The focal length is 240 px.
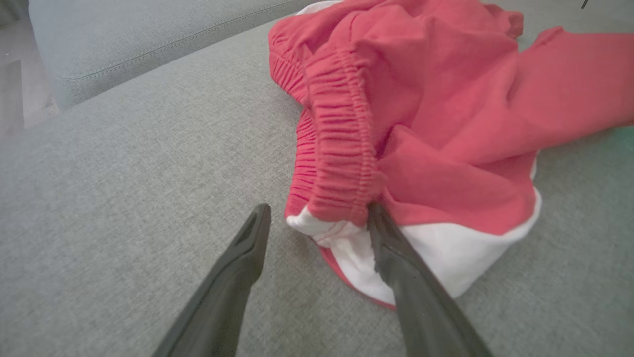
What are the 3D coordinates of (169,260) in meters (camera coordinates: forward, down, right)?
(0.105, 0.031, -0.065)

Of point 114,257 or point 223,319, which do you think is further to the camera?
point 114,257

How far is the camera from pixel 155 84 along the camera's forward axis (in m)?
0.21

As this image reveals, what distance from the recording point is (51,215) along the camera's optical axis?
122mm

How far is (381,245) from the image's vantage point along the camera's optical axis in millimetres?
83

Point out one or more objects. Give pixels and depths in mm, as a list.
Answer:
- garment [446,99]: 135 mm

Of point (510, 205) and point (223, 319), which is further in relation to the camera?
point (510, 205)

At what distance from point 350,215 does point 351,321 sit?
0.04 meters

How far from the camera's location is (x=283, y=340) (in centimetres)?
8.7

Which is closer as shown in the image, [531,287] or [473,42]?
[531,287]

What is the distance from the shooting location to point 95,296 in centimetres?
9.6

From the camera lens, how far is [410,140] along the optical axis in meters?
0.10

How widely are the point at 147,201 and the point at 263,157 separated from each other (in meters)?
0.06

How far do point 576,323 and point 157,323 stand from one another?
167 mm

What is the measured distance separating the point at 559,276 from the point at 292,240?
11.9cm

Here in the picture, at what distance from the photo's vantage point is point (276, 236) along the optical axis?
4.32 inches

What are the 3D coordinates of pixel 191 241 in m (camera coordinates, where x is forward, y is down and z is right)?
(0.109, 0.024, -0.057)

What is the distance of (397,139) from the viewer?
10.9cm
